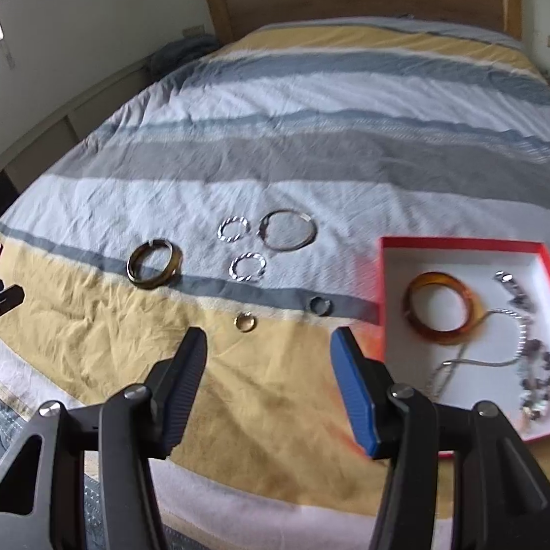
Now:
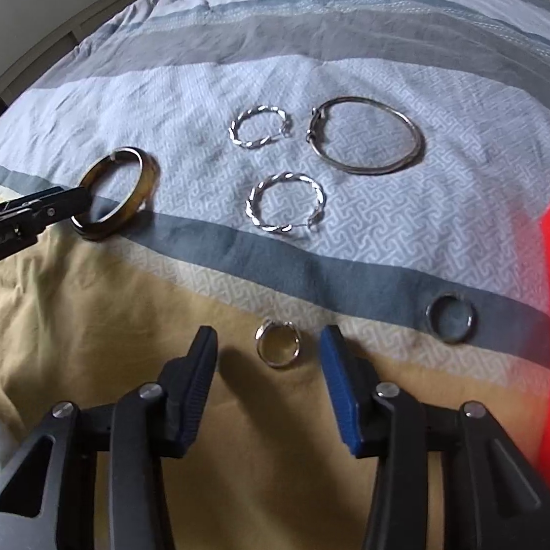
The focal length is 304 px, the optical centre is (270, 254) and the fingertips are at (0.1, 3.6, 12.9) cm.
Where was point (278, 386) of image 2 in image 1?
[245, 338]
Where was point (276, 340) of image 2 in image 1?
[243, 321]
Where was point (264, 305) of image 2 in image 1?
[238, 308]
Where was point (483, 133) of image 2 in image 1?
[351, 220]
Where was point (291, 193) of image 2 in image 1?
[250, 263]
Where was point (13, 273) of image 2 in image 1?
[82, 309]
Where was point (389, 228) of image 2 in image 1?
[292, 273]
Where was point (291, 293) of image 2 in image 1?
[250, 303]
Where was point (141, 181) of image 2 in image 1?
[172, 259]
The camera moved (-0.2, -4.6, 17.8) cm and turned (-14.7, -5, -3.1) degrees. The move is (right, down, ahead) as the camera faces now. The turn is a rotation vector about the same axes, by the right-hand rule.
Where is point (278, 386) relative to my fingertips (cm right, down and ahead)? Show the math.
Same point in image 1: (245, 338)
Lens distortion: small
Corrected for the turn = (245, 338) rotated by (14.7, 5, 3.1) degrees = (270, 257)
Parallax in y = 257 - 386 = -129 px
Pixels from centre = 257 - 254 = 3 px
Depth = (focal length × move down - pixels from centre × move ahead) / parallax = (304 × (-4.6) - 3 × 17.8) / (-129) = (-1398.4 - 53.4) / (-129) = -1451.8 / (-129) = 11.3 cm
Right of the camera ≈ 0.3 cm
Down from the camera ≈ 5.2 cm
From the fingertips = (right, down, depth) - fingertips = (0.3, 5.2, 11.3) - (0.1, 3.6, 12.9) = (0.2, 1.6, -1.6) cm
If I closed now, would that point be between the fingertips? maybe
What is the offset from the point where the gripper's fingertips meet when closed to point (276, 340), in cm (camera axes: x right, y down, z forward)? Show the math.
Same point in image 1: (243, 321)
Lens distortion: small
Corrected for the turn = (243, 321) rotated by (14.7, 5, 3.1) degrees = (269, 241)
Parallax in y = 241 - 340 = -99 px
Pixels from centre = 241 - 254 = -13 px
Depth = (focal length × move down - pixels from centre × move ahead) / parallax = (304 × (-4.6) - (-13) × 17.8) / (-99) = (-1398.4 - (-231.4)) / (-99) = -1167 / (-99) = 11.8 cm
Right of the camera = (x - centre x) × depth / focal length = (276 - 270) × 11.8 / 304 = 0.2 cm
Down from the camera = (y - centre y) × depth / focal length = (340 - 254) × 11.8 / 304 = 3.3 cm
From the fingertips = (right, down, depth) - fingertips = (0.2, 3.3, 11.8) - (0.1, 3.6, 12.9) = (0.1, -0.3, -1.1) cm
If I closed now, would that point be between the fingertips? yes
